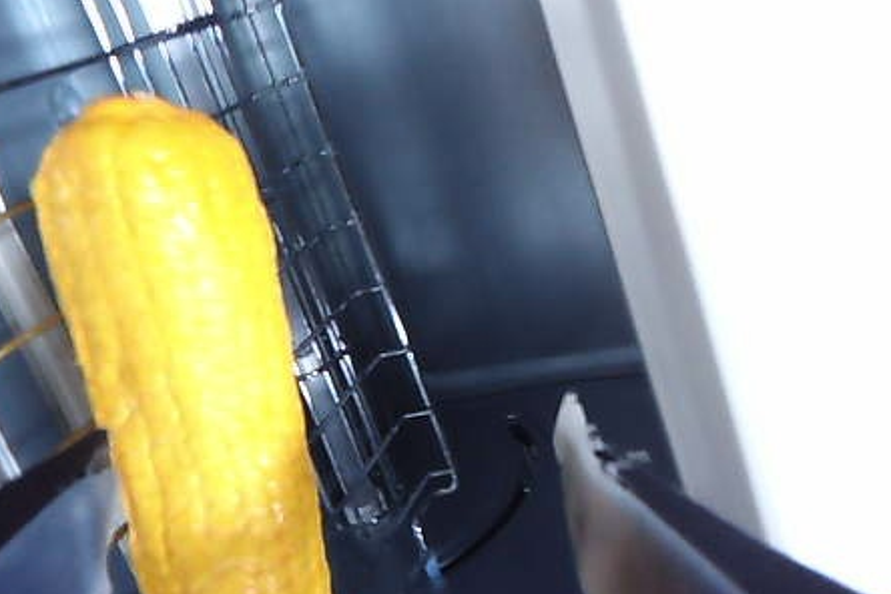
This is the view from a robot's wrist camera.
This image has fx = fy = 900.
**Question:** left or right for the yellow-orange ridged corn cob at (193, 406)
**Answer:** Left.

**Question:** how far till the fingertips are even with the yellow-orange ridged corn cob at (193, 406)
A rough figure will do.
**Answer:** 0.03 m in the pointing direction.

